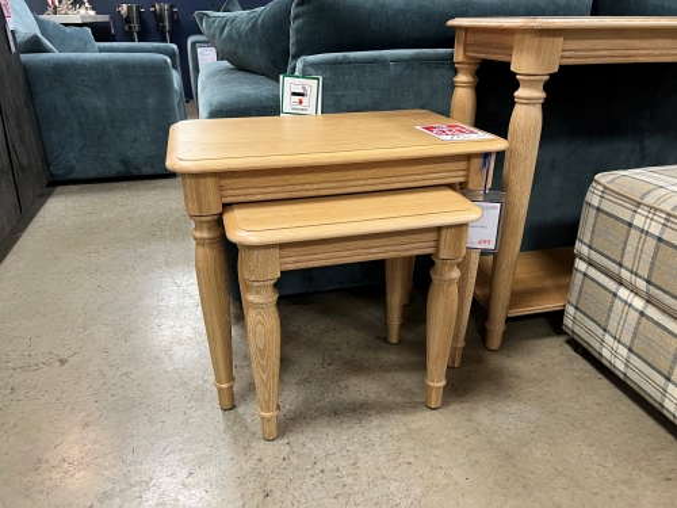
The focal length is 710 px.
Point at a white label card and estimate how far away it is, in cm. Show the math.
Position in the image: (454, 132)
Opposite edges: (416, 128), (490, 136)
Span in pixels = sqrt((490 - 416)**2 + (136 - 128)**2) = 74 px
Actual span ~ 14.6 cm
Depth = focal length * actual span / span in pixels = 710 * 14.6 / 74 = 140.1 cm
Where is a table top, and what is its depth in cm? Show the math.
Position in the image: (310, 140)
Opposite edges: (169, 145), (503, 140)
Span in pixels = sqrt((503 - 169)**2 + (145 - 140)**2) = 334 px
Actual span ~ 61.7 cm
Depth = focal length * actual span / span in pixels = 710 * 61.7 / 334 = 131.2 cm
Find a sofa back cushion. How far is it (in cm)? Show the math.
Position in the image: (67, 37)
Opposite edges: (35, 20), (98, 49)
Span in pixels = sqrt((98 - 35)**2 + (49 - 20)**2) = 69 px
Actual span ~ 32.0 cm
Depth = focal length * actual span / span in pixels = 710 * 32.0 / 69 = 329.3 cm
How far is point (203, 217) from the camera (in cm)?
125.3
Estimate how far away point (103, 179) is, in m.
2.894
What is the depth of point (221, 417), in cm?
143.9
